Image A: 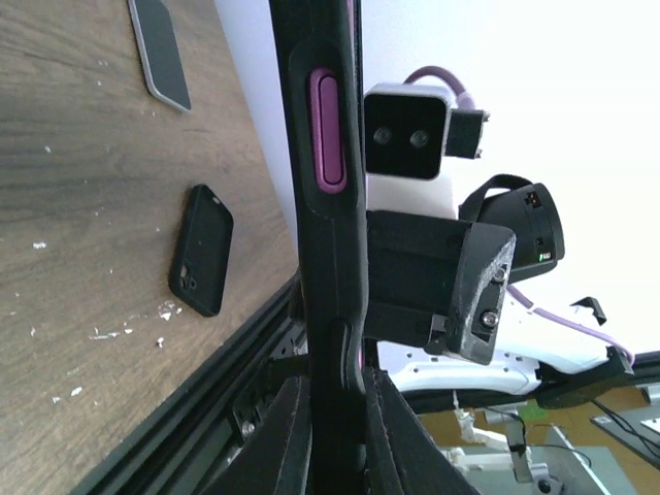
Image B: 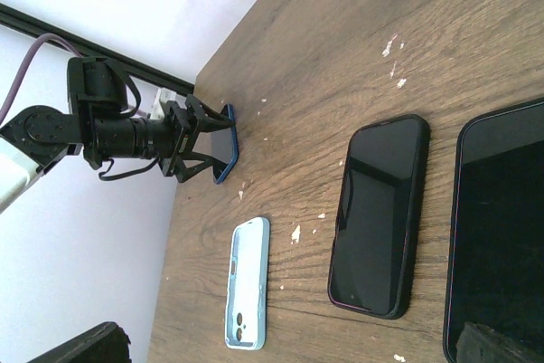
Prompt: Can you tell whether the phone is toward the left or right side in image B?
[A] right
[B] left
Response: [A]

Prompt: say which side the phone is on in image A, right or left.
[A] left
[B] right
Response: [A]

